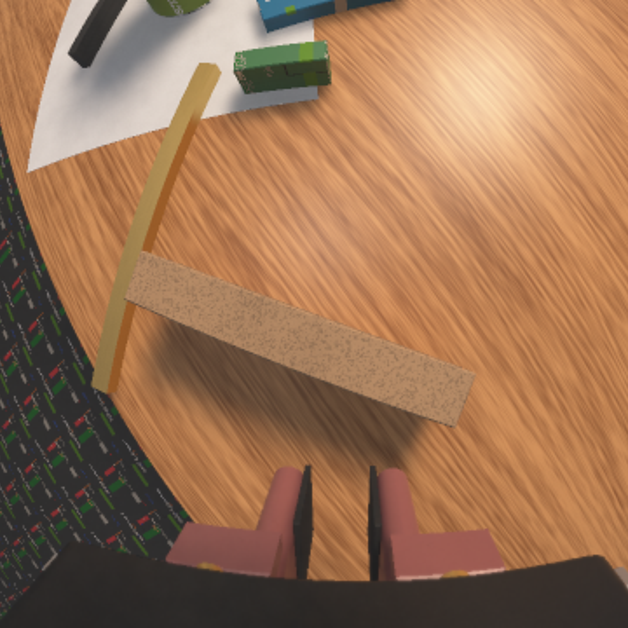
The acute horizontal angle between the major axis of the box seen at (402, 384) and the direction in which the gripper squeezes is 19°.
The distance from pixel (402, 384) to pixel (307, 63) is 181 mm.
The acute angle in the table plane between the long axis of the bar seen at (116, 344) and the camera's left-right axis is 74°.
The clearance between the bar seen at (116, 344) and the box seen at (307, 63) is 20 mm.
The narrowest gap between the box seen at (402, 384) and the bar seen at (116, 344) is 28 mm.
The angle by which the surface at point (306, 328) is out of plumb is 90°.
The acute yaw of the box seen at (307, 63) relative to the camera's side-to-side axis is 2°.
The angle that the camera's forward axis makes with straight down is 8°.
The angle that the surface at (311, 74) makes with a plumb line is 0°.
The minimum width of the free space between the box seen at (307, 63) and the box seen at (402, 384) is 115 mm.
